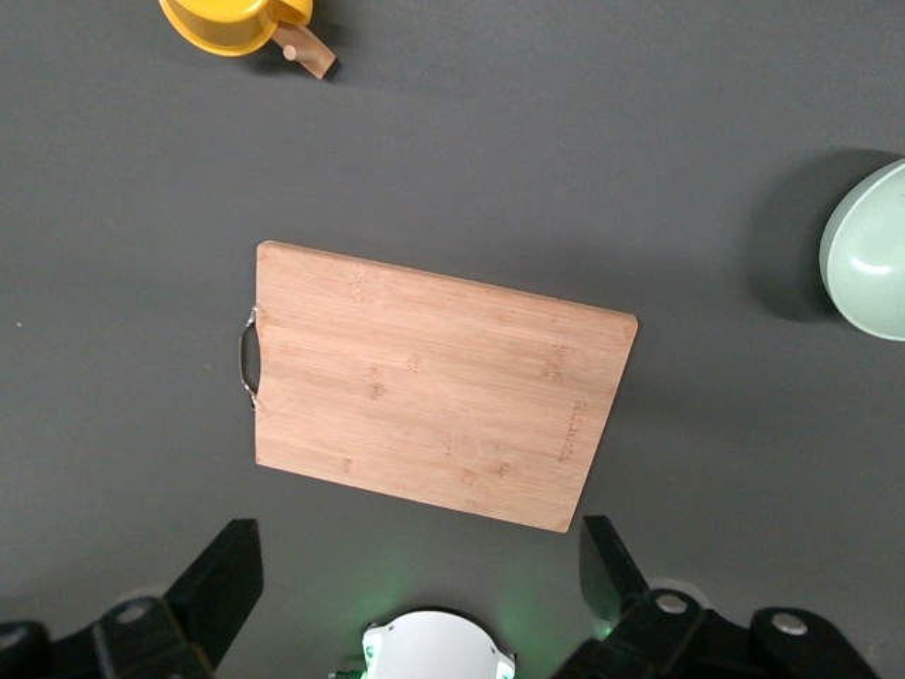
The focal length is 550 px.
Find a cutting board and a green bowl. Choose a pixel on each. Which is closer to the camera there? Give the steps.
Cutting board: at (460, 395), depth ≈ 50.4 cm
Green bowl: at (863, 246), depth ≈ 40.7 cm
Depths: 40.7 < 50.4
Answer: green bowl
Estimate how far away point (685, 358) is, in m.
0.477
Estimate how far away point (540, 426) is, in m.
0.507
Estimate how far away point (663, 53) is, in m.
0.386
